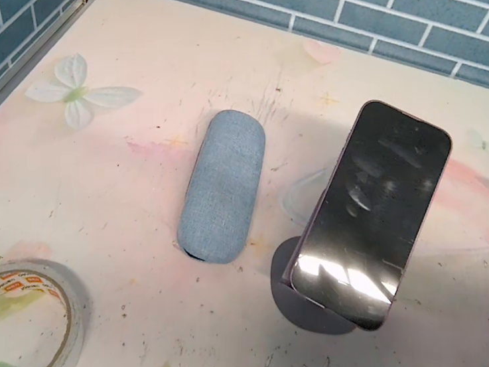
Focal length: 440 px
[request] Cutting the photo along a vertical line between the tape roll and the black phone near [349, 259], which half, left or right, would the tape roll end up in?
(1) right
(2) left
[reply] (2)
[request] If the image were rotated by two quarter turns, would the black phone sit on the left or right?
(1) left
(2) right
[reply] (1)
[request] Would tapping the tape roll from the left move it closer to the middle of the image?
(1) yes
(2) no
[reply] (1)
